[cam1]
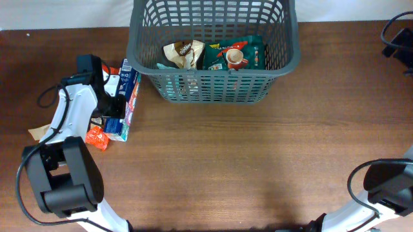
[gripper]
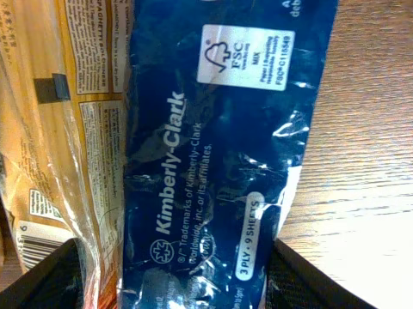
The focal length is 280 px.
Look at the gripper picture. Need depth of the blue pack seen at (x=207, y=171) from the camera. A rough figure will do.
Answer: 3 inches
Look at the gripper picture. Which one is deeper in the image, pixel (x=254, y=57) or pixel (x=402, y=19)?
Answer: Pixel (x=402, y=19)
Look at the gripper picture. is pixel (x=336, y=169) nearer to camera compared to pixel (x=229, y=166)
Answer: No
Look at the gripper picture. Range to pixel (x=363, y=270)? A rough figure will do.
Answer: 7 inches
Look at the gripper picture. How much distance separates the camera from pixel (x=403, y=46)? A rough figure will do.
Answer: 6 inches
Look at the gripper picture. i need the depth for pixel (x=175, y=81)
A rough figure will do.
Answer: 3 inches
